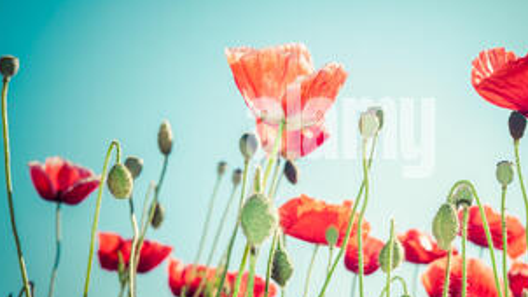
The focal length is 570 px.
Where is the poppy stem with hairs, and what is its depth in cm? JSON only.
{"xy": [14, 229], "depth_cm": 26.2}
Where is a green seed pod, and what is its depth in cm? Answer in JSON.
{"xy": [257, 219], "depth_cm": 23.6}
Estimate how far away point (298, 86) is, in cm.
27.9
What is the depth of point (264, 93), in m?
0.29
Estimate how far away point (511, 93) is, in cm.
30.8
